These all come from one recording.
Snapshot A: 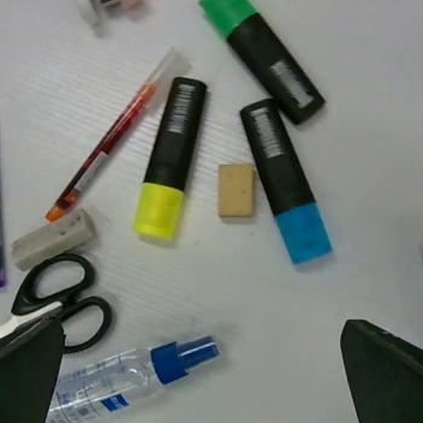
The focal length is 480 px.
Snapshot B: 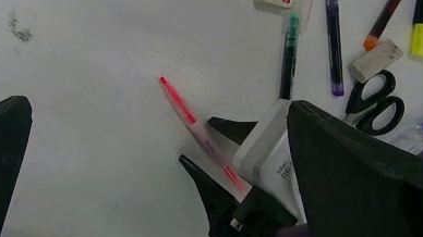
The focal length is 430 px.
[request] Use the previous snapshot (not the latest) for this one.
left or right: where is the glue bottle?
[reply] left
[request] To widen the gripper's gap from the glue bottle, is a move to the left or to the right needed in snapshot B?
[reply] left
